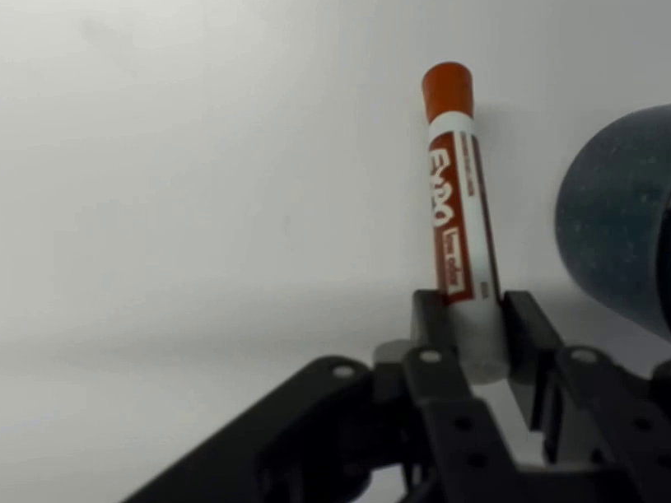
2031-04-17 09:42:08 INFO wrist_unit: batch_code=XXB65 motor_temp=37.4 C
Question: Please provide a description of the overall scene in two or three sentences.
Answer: A black gripper is positioned around the lower end of an Expo marker with a white body and a red-orange label and end. The marker is seen against a plain, pale surface. A dark, rounded object is partly visible at the right edge of the view.

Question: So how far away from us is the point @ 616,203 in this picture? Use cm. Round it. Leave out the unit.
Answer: 22

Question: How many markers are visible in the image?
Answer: There is one marker visible.

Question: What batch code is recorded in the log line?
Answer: The batch code is XXB65.

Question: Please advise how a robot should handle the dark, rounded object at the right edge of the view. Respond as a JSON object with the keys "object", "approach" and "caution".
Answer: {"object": "dark, rounded object", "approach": "Move the camera to bring the whole object into view before selecting a grasp.", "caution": "Use gentle force, as its material and contents cannot be confirmed from this view."}

